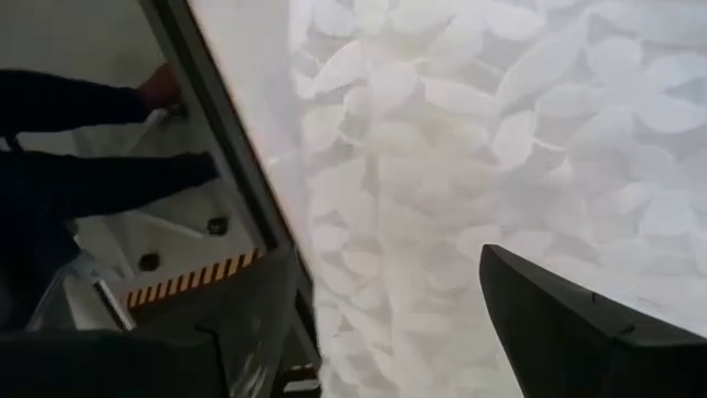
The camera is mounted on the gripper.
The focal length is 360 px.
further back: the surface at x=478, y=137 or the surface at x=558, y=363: The surface at x=478, y=137
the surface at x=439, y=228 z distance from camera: 12.7 centimetres
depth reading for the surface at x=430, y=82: 11.3 centimetres
